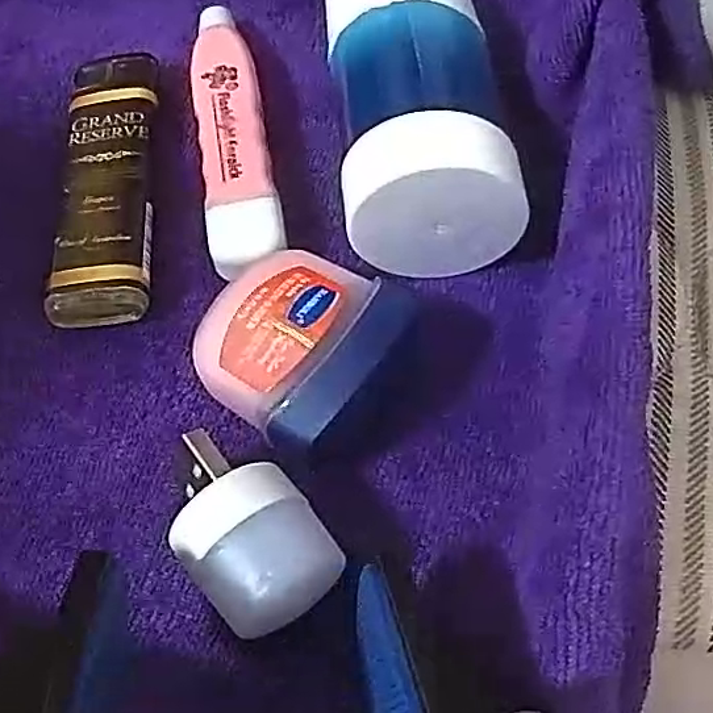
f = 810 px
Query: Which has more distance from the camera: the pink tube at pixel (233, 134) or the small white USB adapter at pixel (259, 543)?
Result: pink tube
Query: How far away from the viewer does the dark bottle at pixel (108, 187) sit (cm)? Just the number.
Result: 17.9
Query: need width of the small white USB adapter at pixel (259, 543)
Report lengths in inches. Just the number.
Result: 0.9
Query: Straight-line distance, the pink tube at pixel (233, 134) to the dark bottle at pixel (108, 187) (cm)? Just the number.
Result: 3.1
